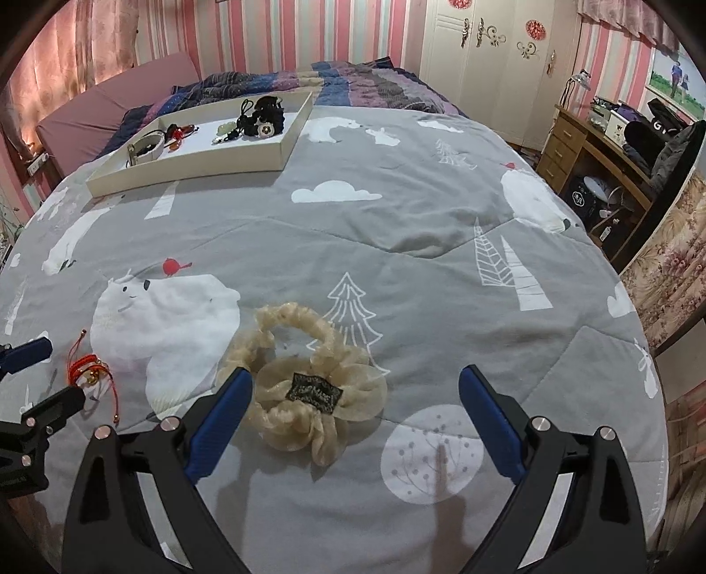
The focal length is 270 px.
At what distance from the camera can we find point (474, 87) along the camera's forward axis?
5.635 feet

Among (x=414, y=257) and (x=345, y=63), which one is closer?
(x=414, y=257)

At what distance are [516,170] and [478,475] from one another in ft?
1.189

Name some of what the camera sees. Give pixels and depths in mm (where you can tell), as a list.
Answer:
- folded purple blanket (353,81): 1327 mm
- tray (185,170): 248 mm
- cream organza scrunchie (304,380): 128 mm
- wooden desk (587,145)

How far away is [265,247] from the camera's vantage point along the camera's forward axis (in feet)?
0.648

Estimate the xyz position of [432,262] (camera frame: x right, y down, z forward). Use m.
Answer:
(0.058, -0.020, 0.196)

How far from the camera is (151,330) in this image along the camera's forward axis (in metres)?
0.150

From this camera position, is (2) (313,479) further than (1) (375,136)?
No

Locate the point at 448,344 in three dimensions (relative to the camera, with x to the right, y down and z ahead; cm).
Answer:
(5.8, 3.3, 15.8)

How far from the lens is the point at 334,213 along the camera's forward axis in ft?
0.728

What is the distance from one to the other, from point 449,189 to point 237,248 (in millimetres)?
209

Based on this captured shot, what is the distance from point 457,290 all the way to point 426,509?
5.62 inches

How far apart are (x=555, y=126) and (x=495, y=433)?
8.246 feet

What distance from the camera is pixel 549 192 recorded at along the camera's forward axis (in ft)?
0.886

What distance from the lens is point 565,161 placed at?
1.446 meters

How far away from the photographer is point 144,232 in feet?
0.678

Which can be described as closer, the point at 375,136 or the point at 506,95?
the point at 375,136

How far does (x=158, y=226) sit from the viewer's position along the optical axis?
8.32 inches
